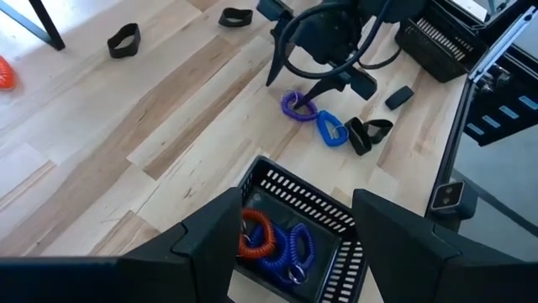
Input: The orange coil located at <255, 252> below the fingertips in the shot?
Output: Yes.
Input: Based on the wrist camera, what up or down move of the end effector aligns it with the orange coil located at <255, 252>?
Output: Down by 13.7 cm.
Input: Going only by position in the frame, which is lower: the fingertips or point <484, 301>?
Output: Point <484, 301>.
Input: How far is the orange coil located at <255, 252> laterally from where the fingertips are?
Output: Left by 2.7 cm.
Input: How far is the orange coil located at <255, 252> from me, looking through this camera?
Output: 28.2 cm.
